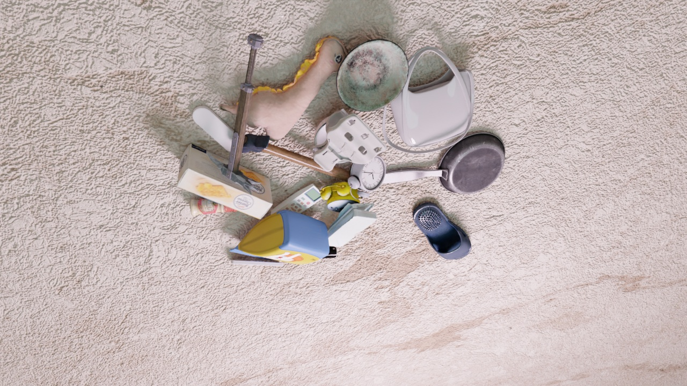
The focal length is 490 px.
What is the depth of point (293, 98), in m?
0.99
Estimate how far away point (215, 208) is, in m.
1.16
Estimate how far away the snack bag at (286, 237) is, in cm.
124.8
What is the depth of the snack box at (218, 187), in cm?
111.3
